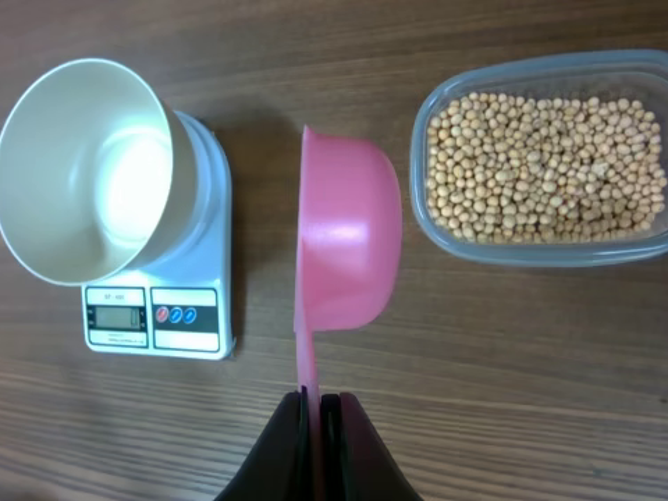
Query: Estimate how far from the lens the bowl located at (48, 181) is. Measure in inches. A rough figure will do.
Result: 15 in.
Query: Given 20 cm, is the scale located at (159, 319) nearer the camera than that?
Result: No.
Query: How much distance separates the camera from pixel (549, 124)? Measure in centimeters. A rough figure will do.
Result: 29 cm.
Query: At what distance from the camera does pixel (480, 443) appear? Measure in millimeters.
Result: 330 mm.
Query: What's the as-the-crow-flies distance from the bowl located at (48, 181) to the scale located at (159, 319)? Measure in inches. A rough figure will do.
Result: 6 in.
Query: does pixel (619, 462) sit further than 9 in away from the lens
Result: Yes.
